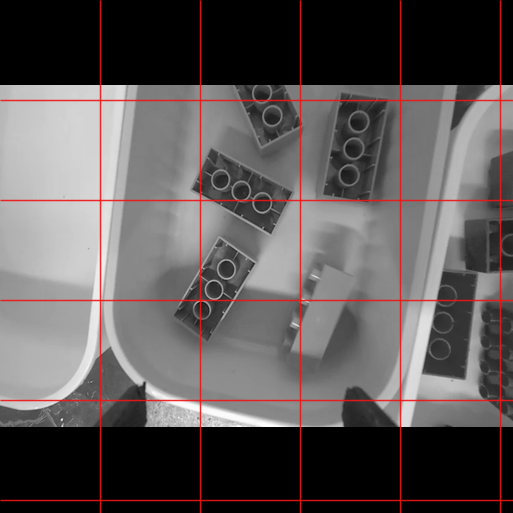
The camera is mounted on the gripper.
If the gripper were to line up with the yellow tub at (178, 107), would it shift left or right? Left.
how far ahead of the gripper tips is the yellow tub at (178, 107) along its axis Roughly 15.0 centimetres.
